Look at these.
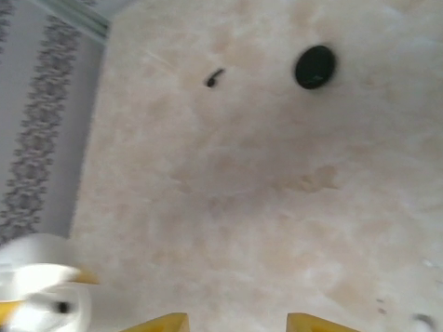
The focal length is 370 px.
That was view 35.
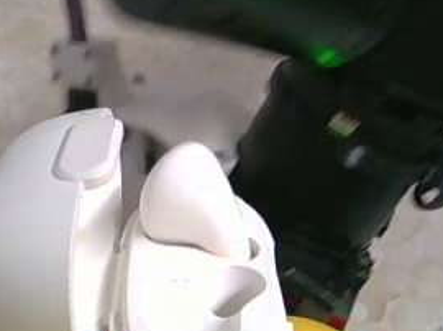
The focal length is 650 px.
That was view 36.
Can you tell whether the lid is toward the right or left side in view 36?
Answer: left
